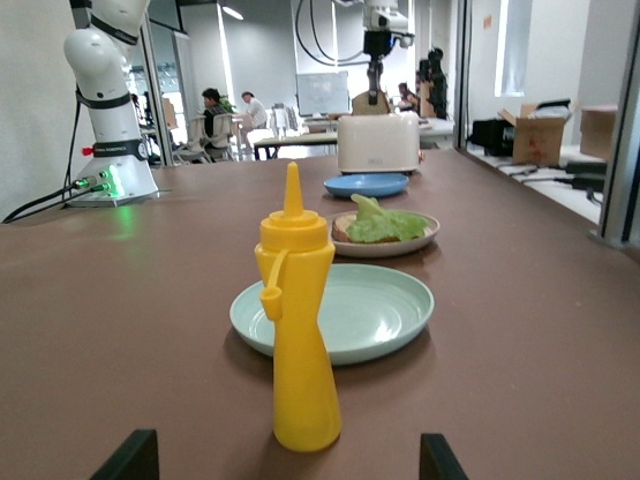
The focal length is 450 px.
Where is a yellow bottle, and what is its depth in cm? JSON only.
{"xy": [294, 253], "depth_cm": 23.9}
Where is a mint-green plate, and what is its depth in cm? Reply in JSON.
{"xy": [377, 308], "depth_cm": 45.6}
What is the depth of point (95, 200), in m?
1.11
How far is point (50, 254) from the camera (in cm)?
74.4
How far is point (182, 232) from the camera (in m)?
0.82
